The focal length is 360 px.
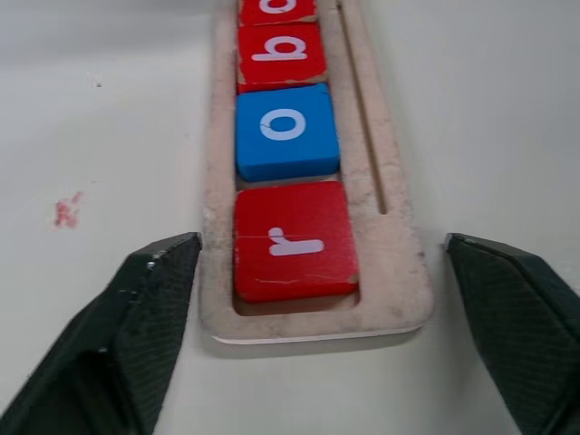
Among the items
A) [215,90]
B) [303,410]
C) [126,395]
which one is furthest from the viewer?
[215,90]

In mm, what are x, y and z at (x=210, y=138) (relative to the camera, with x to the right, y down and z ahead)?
(-25, -26, 116)

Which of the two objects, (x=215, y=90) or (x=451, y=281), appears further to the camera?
(x=215, y=90)

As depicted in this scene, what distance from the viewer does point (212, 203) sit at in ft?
0.342

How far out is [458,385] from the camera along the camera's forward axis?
84 mm

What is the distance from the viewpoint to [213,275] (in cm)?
9.3

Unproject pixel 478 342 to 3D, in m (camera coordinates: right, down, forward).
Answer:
(0.045, 0.029, 0.084)

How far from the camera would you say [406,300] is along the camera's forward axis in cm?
8.8

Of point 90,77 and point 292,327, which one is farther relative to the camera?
point 90,77

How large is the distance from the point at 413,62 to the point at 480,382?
109 mm

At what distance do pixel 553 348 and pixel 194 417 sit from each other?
0.075m

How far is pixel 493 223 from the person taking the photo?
10.2 cm

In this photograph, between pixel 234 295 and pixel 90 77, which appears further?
pixel 90 77

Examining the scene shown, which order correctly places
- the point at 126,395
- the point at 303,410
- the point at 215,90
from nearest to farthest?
1. the point at 126,395
2. the point at 303,410
3. the point at 215,90

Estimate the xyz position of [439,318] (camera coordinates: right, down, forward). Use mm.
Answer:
(39, 26, 91)

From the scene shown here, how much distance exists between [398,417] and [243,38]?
0.128m

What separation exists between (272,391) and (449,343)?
4.5 cm

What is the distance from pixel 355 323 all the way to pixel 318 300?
0.010 meters

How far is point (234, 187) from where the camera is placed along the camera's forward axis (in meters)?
0.106

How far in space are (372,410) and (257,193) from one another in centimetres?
6.1

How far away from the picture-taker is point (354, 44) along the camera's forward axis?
5.21 inches

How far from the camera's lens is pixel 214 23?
5.71 inches

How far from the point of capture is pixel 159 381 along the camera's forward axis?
0.072 metres
